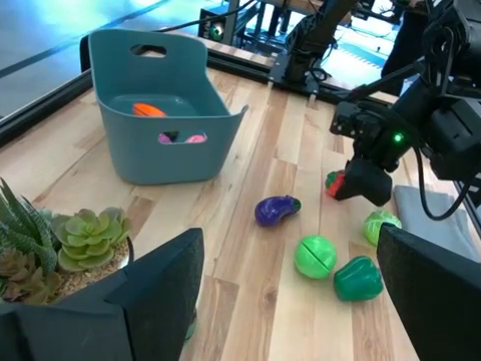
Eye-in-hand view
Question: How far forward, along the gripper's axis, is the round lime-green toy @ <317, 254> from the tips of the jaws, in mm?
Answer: Approx. 225 millimeters.

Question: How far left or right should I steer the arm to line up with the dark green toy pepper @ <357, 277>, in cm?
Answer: About 10.1 centimeters to the right, I think.

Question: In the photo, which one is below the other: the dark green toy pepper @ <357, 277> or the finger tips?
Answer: The dark green toy pepper @ <357, 277> appears below the finger tips in the photo.

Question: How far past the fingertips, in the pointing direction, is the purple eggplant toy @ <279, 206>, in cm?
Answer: The purple eggplant toy @ <279, 206>: 30.3 centimeters.

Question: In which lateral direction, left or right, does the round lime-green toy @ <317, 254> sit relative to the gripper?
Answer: I'm going with right.

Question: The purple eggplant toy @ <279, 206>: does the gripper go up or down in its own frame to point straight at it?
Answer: In gripper coordinates, the vertical direction toward the purple eggplant toy @ <279, 206> is down.

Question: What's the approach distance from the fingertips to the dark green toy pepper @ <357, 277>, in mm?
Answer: 213 millimeters from the fingertips.

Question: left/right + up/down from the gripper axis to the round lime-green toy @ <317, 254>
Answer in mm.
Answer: It's 56 millimeters to the right and 146 millimeters down in the gripper's frame.

